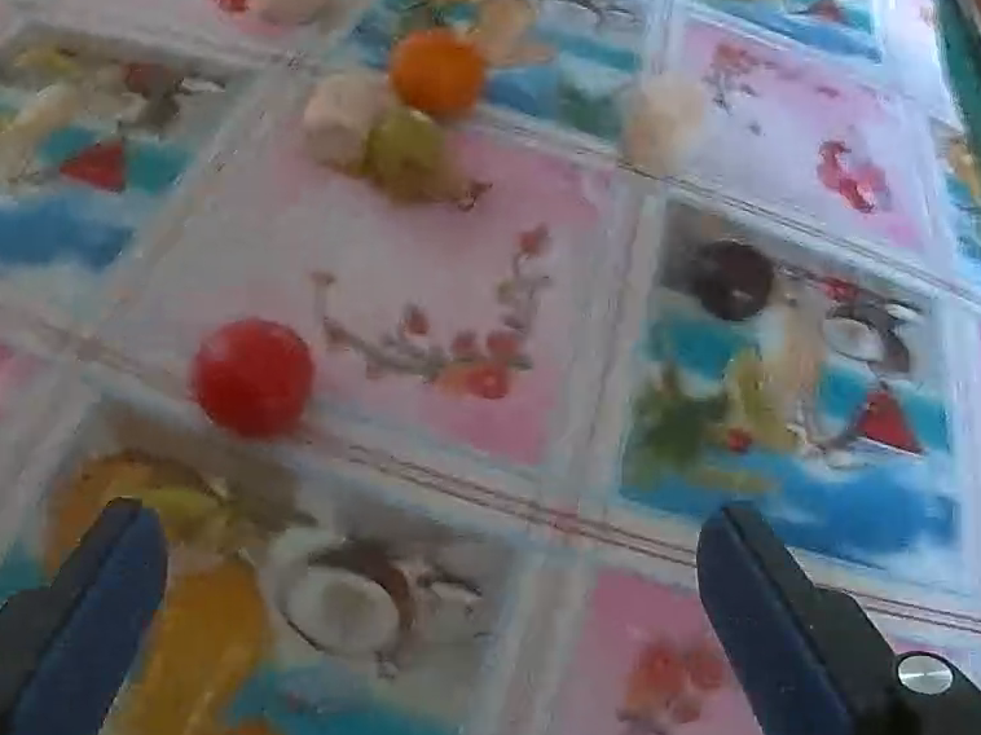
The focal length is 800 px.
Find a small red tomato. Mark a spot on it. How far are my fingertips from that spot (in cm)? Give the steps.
Where the fingertips would meet: at (432, 512), depth ~ 12.9 cm
Small red tomato: at (255, 372), depth ~ 19.5 cm
Forward = object depth - fingertip depth = 19.5 - 12.9 = 6.6 cm
Right of the fingertips ~ -4.3 cm
Down from the fingertips ~ -1.7 cm
Total distance = sqrt(forward**2 + right**2 + down**2) = sqrt(6.6**2 + (-4.3)**2 + (-1.7)**2) = 8.1 cm
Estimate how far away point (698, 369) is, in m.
0.239
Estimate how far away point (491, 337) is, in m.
0.239
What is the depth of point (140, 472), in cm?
19.6
